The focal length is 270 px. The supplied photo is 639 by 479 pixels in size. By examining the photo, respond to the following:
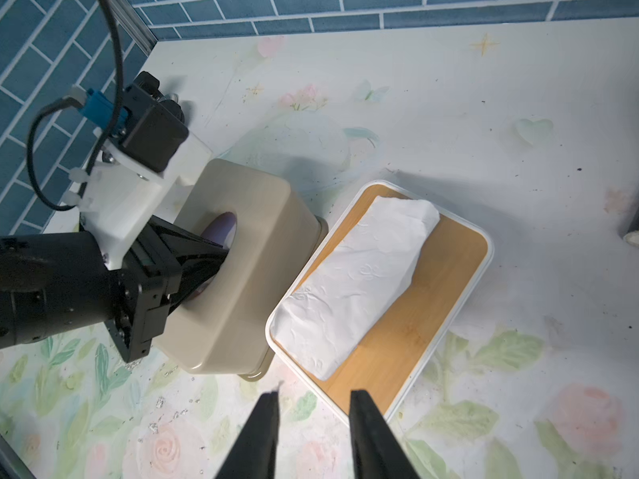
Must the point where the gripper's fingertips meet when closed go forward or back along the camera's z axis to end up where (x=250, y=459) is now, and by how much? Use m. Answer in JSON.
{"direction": "back", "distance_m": 0.031}

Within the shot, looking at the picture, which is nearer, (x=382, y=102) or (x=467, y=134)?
(x=467, y=134)

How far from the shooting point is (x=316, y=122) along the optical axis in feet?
1.311

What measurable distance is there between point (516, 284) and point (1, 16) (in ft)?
2.715

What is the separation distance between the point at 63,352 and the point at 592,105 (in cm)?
72.5

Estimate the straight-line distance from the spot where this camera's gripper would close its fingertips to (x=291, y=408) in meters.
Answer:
0.205

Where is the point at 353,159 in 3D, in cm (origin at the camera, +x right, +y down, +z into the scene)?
(4.3, -9.8, 35.9)

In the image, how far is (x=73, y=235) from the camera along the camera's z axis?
0.142 meters

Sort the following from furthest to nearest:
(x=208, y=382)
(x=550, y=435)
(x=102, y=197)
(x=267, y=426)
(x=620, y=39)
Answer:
(x=620, y=39), (x=208, y=382), (x=550, y=435), (x=102, y=197), (x=267, y=426)

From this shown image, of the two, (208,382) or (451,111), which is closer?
(208,382)

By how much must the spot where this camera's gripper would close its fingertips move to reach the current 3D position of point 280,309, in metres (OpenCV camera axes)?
(-0.022, -0.009, 0.086)

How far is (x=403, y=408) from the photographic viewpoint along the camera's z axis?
0.806ft

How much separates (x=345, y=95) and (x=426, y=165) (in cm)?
16.4

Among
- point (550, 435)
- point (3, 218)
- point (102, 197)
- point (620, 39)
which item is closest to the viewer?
point (102, 197)

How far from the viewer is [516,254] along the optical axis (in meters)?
0.270

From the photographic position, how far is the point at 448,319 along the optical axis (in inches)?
8.24

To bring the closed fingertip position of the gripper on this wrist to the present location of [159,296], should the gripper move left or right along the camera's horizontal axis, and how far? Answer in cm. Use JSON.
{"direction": "left", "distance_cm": 9.5}

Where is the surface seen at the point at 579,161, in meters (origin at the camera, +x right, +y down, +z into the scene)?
(0.260, -0.073, 0.288)

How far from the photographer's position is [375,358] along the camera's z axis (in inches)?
8.30

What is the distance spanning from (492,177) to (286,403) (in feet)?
1.028

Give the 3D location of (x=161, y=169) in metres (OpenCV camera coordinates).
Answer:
(-0.089, -0.037, 0.148)

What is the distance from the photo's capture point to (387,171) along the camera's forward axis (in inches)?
13.37

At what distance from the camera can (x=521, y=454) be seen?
216 mm

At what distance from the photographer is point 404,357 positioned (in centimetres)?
20.6

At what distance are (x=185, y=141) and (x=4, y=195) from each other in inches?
23.65

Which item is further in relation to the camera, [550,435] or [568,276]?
[568,276]

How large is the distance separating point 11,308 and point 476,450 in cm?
32.4
